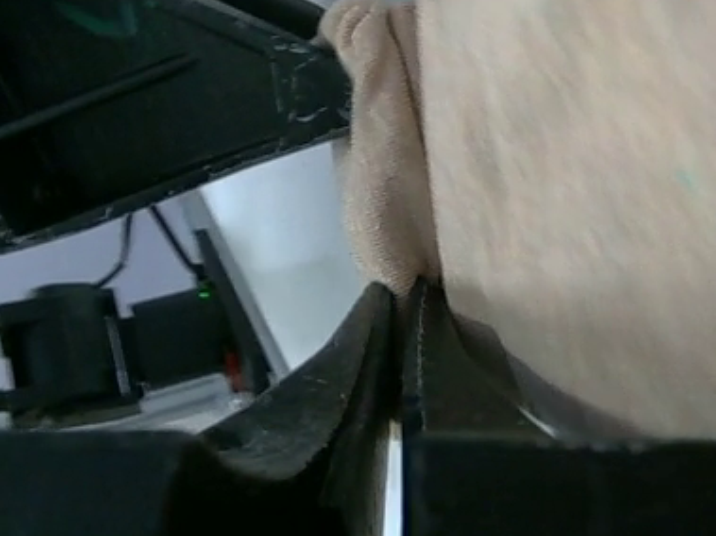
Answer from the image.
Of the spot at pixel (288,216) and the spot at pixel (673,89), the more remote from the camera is the spot at pixel (288,216).
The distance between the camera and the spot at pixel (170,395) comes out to fifty-one centimetres.
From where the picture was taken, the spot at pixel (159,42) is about fifteen centimetres away.
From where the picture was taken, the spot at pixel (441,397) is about nine centimetres away.
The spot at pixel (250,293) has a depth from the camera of forty-six centimetres.
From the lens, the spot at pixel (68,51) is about fifteen centimetres away.
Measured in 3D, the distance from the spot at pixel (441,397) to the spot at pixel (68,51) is eleven centimetres.
